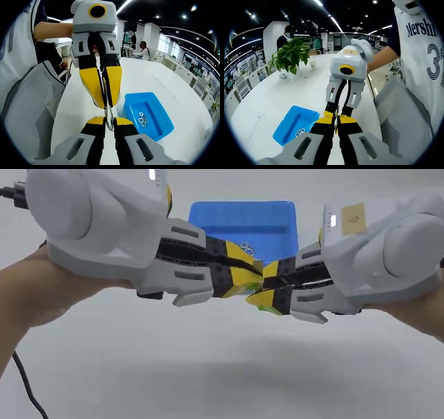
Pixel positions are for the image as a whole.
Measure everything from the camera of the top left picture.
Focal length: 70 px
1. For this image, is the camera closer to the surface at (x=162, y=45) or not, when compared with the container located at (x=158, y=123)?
no
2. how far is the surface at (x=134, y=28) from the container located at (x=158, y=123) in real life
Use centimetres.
200.7 centimetres
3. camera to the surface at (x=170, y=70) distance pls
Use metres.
0.743 metres
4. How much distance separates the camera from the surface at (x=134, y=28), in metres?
1.384 metres
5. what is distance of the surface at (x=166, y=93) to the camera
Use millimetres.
333 millimetres
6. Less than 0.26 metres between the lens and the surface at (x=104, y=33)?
yes
